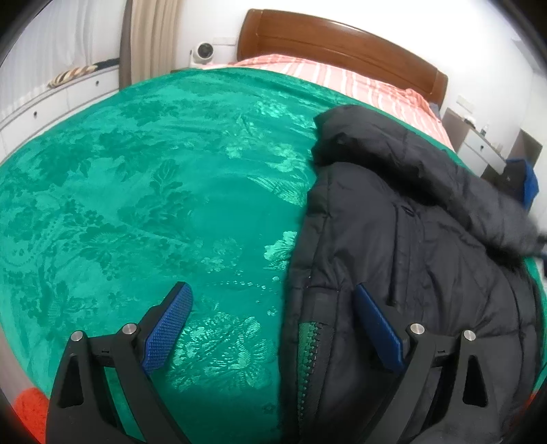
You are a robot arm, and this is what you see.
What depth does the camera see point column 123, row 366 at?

Around 44 mm.

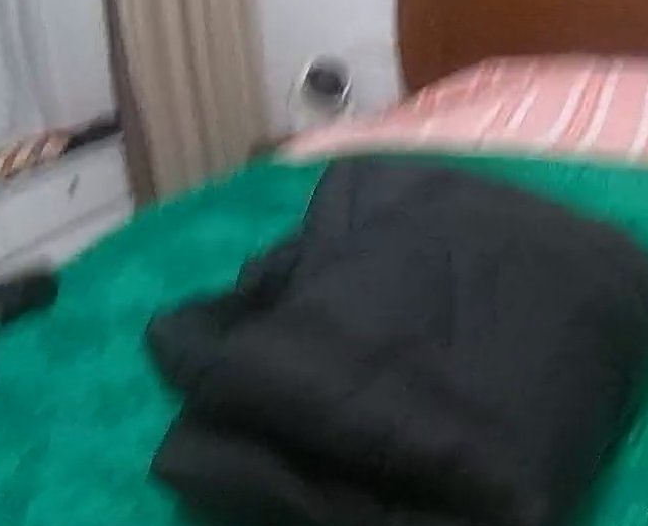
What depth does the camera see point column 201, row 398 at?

Around 321 mm.

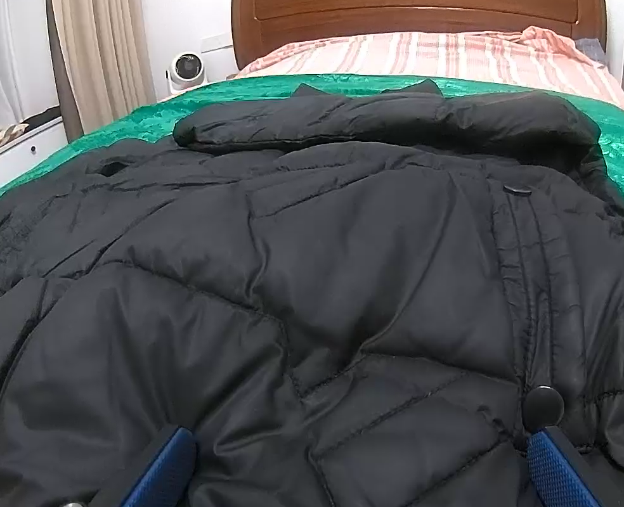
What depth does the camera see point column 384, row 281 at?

Around 110 mm.

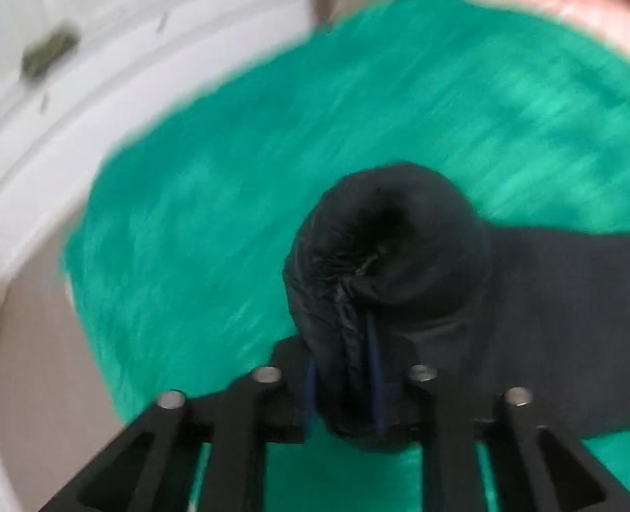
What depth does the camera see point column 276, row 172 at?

Around 284 mm.

